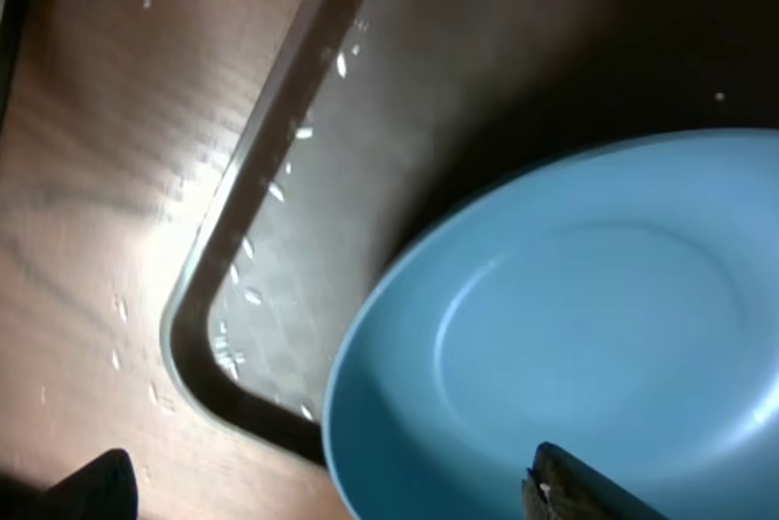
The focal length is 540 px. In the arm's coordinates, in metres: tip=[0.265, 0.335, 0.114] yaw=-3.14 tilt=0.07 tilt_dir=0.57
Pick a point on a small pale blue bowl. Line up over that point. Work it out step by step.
Small pale blue bowl: at (617, 316)
Spot straight below the gripper: (344, 243)
Gap right in the picture ≈ 0.106 m
Gap up in the picture ≈ -0.026 m
Picture right, in the arm's axes = (cos(yaw), sin(yaw)) = (cos(-3.14), sin(-3.14)) = (-1.000, -0.002)
Picture up, in the arm's axes = (-sin(yaw), cos(yaw)) = (0.002, -1.000)
Move = gap right × picture right + gap up × picture up = 0.106 × (-1.000, -0.002) + (-0.026) × (0.002, -1.000) = (-0.106, 0.026) m
New position = tip + move = (0.265, 0.335) + (-0.106, 0.026) = (0.159, 0.361) m
Distance to move = √((-0.106)² + 0.026²) = 0.109 m
Already lined up (within 0.02 m)? 0.109 ≥ 0.02, so no
